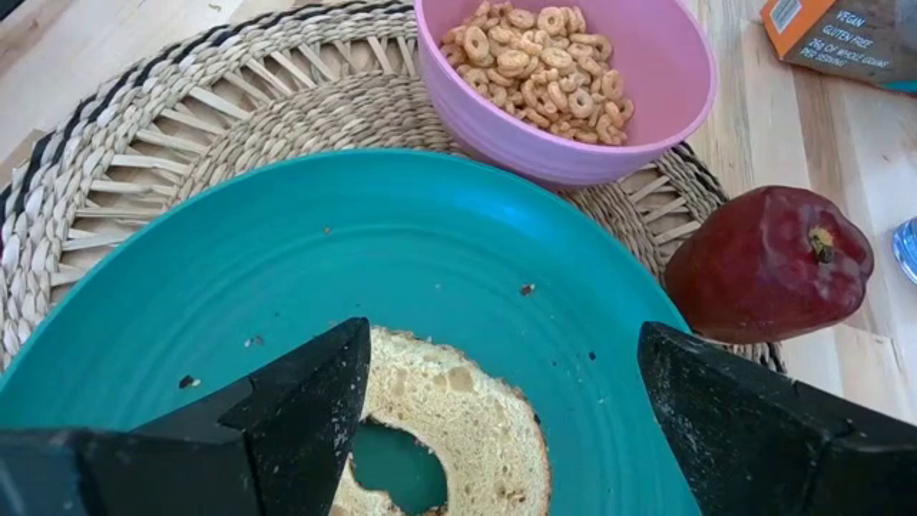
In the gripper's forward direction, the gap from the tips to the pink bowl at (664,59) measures 0.181 metres.
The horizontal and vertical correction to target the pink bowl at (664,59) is 0.099 metres right and 0.069 metres up.
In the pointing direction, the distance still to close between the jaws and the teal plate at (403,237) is 0.113 metres.
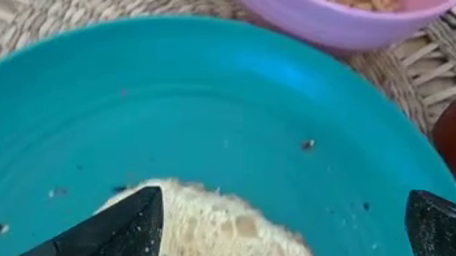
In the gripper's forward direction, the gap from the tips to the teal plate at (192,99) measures 0.114 metres.
